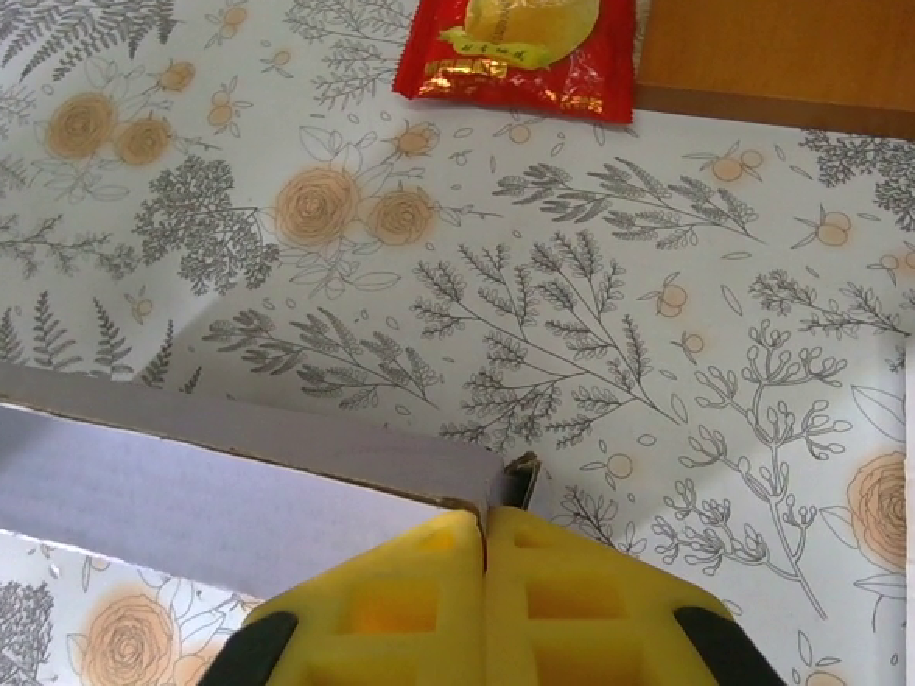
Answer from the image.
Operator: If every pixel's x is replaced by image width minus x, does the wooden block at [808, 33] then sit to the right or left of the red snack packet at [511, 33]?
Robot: left
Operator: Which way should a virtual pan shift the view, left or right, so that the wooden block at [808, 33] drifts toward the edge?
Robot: left
